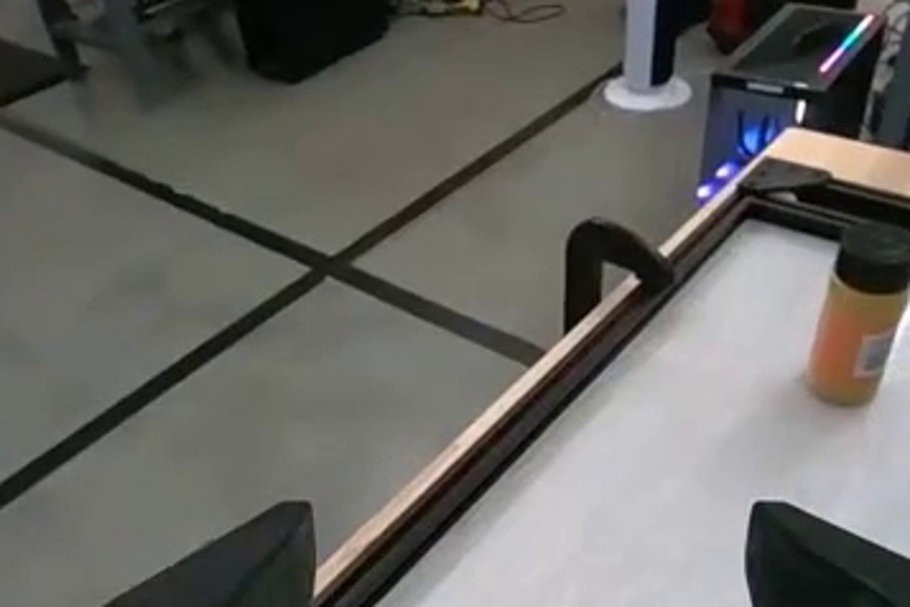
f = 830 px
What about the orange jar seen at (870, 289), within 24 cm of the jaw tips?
no

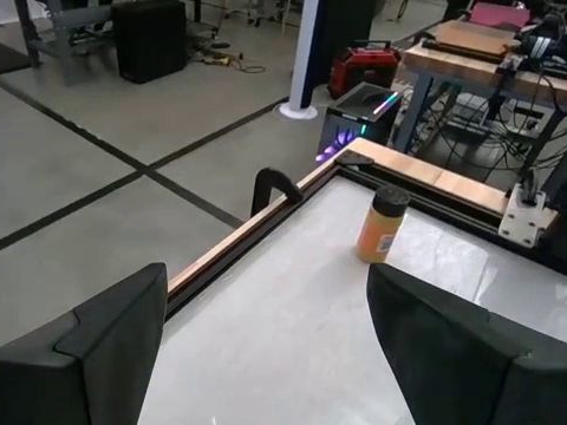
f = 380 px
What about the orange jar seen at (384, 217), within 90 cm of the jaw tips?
yes

